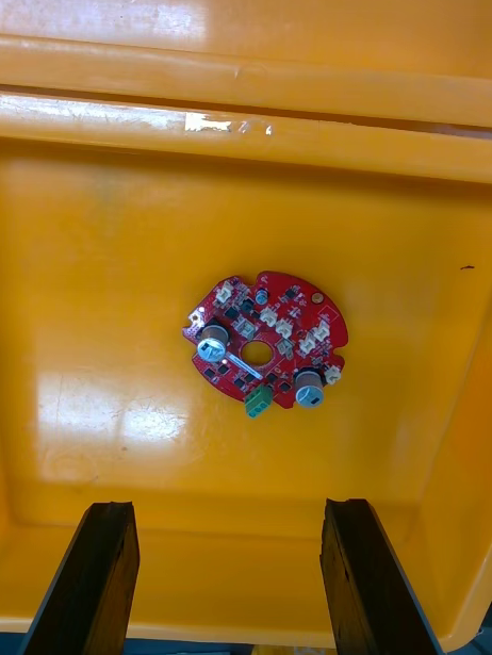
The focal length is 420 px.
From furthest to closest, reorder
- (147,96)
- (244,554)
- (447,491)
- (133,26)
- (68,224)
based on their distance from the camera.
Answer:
1. (244,554)
2. (447,491)
3. (68,224)
4. (133,26)
5. (147,96)

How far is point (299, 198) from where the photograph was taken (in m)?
0.220

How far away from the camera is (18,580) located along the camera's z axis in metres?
0.283

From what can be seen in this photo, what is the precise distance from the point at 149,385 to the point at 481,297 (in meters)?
0.207

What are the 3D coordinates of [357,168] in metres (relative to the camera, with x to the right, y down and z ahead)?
(0.042, -0.060, 0.157)

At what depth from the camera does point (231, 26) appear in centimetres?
18.7

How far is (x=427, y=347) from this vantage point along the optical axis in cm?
26.0

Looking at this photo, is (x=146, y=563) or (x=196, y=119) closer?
(x=196, y=119)

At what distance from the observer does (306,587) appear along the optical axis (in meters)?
0.297

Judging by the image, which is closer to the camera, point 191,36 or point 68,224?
point 191,36

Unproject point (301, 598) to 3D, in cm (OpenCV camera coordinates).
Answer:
(3.8, 18.6, 29.0)

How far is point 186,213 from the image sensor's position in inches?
8.69

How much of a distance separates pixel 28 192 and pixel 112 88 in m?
0.100

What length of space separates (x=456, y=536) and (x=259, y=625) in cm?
14.0

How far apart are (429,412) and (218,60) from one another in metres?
0.242

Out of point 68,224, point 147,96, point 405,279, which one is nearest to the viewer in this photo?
point 147,96

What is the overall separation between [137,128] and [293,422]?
7.93 inches

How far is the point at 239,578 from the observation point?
0.972 feet

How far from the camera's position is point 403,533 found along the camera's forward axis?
32.5 cm

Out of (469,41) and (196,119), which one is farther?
(469,41)

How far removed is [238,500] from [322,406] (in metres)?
0.098

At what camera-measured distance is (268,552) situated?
0.314 metres

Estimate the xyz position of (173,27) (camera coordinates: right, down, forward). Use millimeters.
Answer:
(-34, -138, 186)
